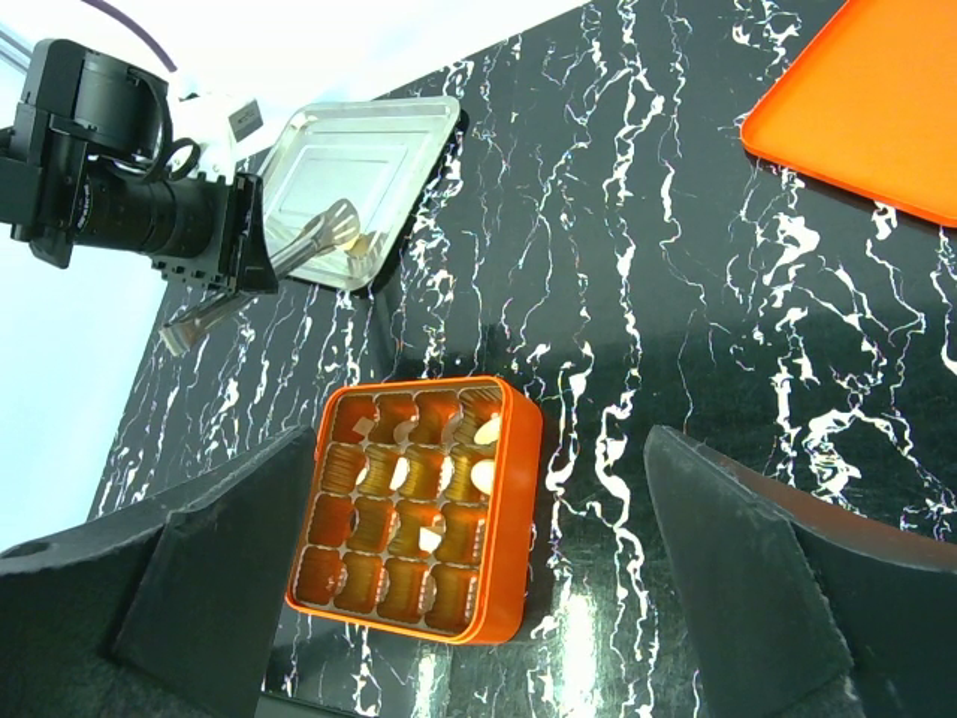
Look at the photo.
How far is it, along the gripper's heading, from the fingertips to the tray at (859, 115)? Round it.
13 inches.
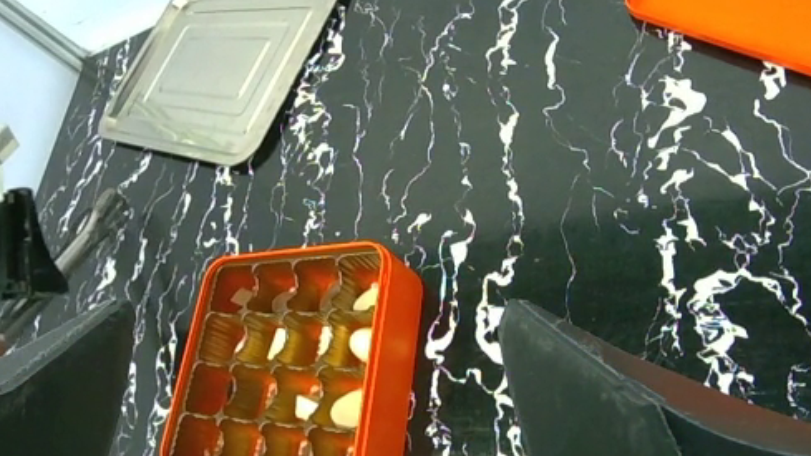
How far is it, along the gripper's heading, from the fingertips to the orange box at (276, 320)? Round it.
8 inches.
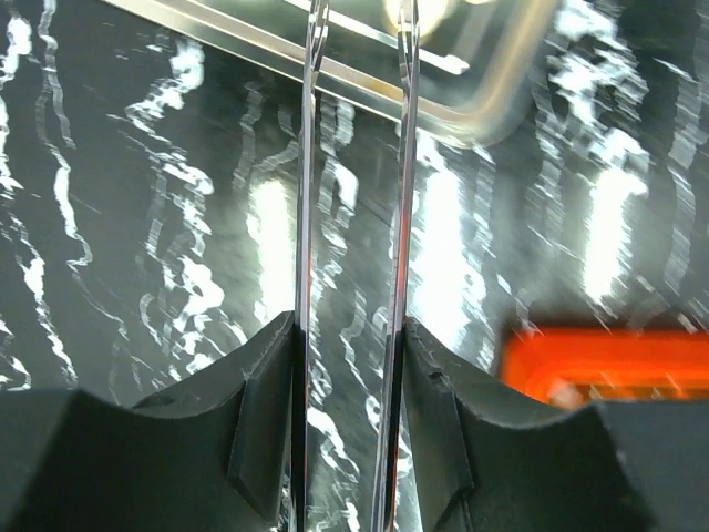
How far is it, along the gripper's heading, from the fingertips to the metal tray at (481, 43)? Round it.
8 inches.
